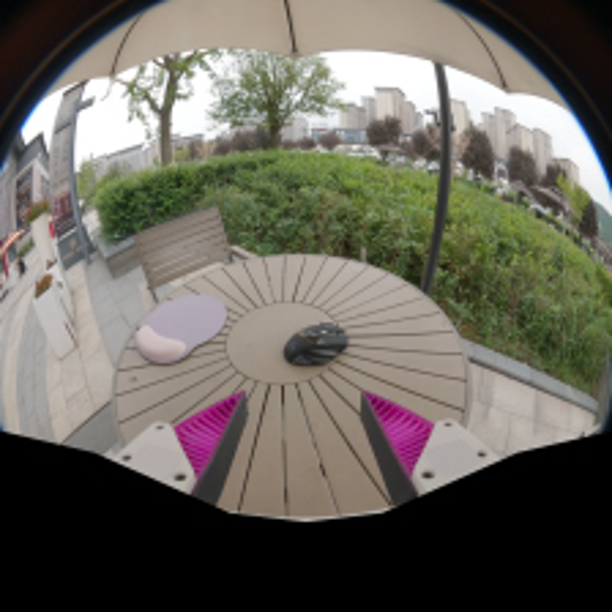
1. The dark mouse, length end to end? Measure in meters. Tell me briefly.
Estimated 0.116 meters.
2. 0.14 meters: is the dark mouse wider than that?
No.
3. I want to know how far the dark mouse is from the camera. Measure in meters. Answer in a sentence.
Its depth is about 0.444 meters.
